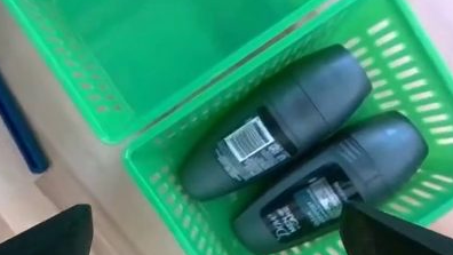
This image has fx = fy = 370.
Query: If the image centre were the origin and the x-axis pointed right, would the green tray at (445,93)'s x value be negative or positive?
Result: positive
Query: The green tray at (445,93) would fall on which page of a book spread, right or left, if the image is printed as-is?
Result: right
